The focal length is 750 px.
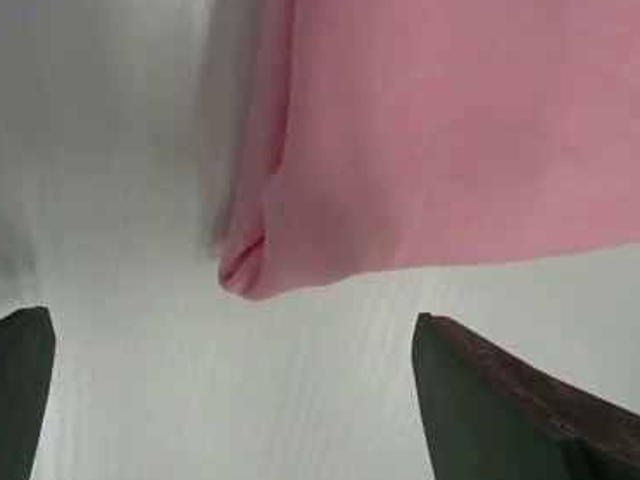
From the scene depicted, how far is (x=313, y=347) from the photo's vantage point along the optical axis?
0.201 meters

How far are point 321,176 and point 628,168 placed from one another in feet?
0.303

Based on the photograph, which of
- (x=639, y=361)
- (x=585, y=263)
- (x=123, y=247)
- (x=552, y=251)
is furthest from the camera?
(x=639, y=361)

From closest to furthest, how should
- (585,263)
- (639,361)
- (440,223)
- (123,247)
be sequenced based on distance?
(123,247) → (440,223) → (585,263) → (639,361)

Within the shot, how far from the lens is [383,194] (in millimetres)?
169

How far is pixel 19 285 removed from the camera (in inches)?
5.79

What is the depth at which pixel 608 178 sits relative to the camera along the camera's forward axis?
0.664ft

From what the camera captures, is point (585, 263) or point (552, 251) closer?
point (552, 251)

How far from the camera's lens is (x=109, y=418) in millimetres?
182

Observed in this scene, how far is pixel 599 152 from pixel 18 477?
0.153m

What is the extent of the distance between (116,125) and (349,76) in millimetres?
46

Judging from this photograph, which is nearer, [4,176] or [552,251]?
[4,176]

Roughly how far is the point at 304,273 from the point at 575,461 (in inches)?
3.90

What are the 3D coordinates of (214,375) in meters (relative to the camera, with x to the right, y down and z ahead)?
(-0.027, 0.035, 0.190)

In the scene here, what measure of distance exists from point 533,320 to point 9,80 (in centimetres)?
17.7

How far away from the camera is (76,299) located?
156 mm

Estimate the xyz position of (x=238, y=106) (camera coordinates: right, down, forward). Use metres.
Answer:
(-0.016, -0.027, 0.147)

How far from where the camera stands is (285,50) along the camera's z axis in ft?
0.465

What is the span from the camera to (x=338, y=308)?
19.6cm

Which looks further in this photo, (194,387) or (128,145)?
(194,387)

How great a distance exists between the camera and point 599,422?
0.091 meters

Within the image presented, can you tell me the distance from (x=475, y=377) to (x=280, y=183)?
62 millimetres

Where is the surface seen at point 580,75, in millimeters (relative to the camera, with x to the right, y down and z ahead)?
(58, -37, 174)
